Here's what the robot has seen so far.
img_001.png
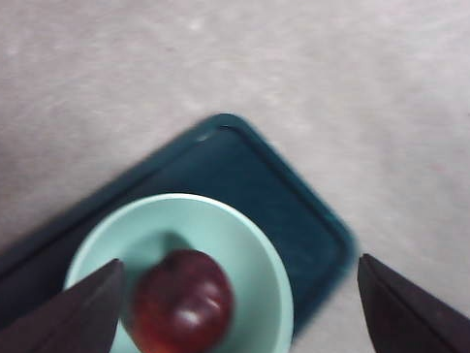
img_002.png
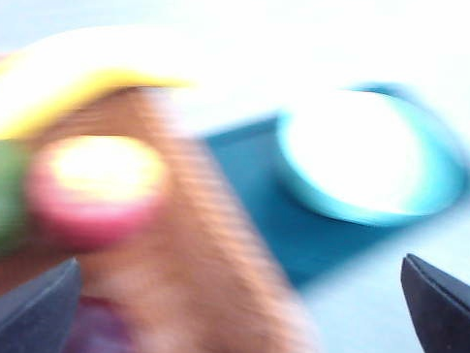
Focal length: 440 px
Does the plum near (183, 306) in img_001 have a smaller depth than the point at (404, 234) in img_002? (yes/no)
yes
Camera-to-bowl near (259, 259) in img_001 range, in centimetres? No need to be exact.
28cm
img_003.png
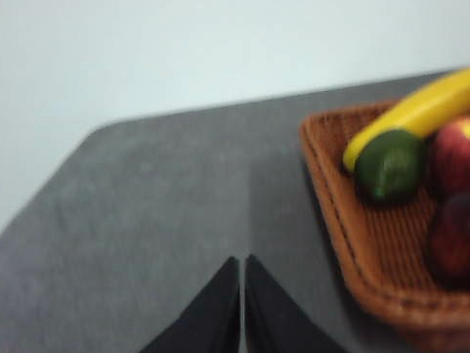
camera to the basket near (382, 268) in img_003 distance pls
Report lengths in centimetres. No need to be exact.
31cm
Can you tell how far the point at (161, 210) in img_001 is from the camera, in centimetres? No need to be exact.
27cm
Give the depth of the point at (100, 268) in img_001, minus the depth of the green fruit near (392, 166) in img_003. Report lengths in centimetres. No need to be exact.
-23cm
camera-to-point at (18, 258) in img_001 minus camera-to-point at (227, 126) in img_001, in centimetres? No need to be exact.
-9cm
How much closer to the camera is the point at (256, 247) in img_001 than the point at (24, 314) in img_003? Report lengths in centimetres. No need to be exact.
7cm
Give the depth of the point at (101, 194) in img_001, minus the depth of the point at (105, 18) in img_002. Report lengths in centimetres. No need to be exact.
-16cm
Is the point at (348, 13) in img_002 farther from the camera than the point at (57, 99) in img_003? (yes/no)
no
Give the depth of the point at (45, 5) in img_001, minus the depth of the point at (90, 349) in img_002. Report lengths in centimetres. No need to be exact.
15cm
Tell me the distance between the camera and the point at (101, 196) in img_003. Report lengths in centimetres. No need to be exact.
51cm
